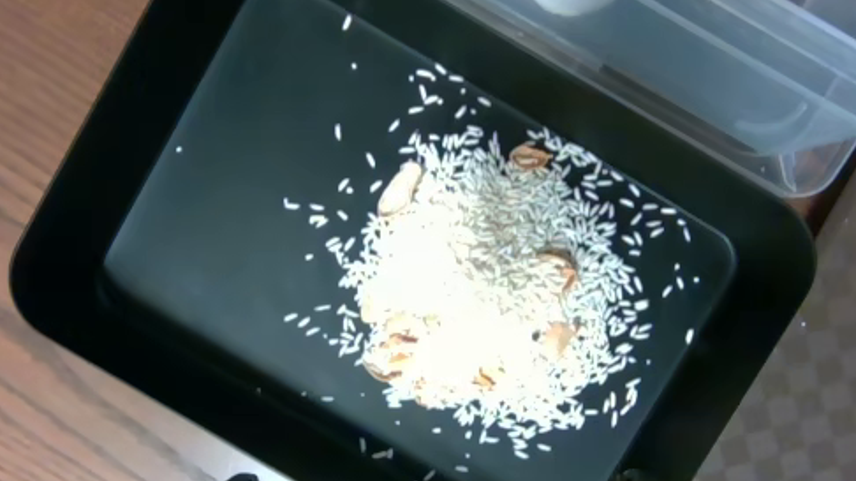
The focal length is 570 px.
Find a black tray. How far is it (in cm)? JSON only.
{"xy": [157, 282], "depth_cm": 25.8}
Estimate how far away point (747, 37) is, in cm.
16.9
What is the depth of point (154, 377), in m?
0.23
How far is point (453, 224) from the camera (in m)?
0.25
